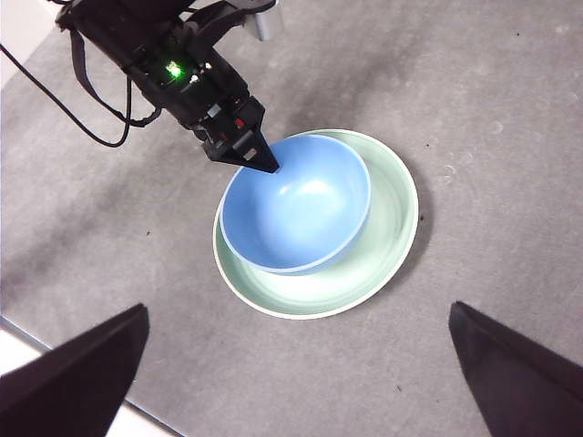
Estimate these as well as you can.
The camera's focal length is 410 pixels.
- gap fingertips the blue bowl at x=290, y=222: 11.4 inches
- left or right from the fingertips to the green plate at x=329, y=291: right
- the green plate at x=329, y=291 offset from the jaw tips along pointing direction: 8.4 inches
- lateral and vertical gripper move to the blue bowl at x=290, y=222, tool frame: left: 0.4 inches / down: 3.2 inches
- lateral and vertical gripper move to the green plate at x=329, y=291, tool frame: right: 1.1 inches / down: 4.8 inches
